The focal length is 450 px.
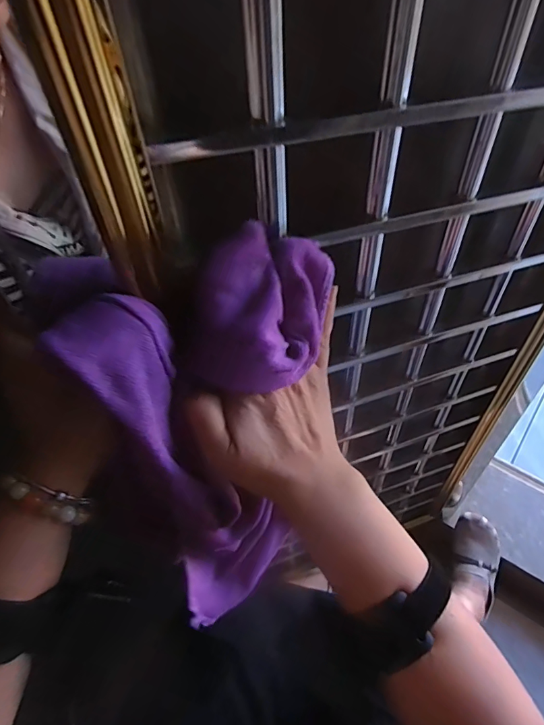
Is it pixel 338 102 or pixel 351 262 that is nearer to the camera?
pixel 338 102

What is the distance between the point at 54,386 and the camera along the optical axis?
24.8 cm

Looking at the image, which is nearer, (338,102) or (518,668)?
(338,102)

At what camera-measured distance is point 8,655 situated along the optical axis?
27.0 cm

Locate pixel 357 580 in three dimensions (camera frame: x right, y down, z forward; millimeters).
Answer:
(53, 133, 259)

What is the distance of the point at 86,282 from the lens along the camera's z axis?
0.851 feet

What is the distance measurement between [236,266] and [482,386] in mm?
374

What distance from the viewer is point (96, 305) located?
249 millimetres

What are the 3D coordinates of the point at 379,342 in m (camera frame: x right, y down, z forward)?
(0.095, -0.016, 0.388)

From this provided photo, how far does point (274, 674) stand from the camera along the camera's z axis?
44.6 centimetres

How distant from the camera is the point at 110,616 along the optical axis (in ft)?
0.99

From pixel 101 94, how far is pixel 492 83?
0.20m

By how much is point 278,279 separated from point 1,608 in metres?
0.25

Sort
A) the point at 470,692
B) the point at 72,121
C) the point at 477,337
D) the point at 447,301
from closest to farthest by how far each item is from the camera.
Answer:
the point at 72,121, the point at 470,692, the point at 447,301, the point at 477,337

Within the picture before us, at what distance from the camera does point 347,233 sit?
29.1 centimetres

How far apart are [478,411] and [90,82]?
0.52 meters

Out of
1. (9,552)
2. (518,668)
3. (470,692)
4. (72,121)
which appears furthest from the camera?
(518,668)

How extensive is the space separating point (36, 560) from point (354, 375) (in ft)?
0.91

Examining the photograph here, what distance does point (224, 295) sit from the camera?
26.2 centimetres

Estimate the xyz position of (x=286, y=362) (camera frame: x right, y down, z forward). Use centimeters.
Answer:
(1.0, 0.1, 26.2)

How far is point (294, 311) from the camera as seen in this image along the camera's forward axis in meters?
0.27

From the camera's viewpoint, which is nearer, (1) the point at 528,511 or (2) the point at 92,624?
(2) the point at 92,624

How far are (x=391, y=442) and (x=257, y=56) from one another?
423 millimetres
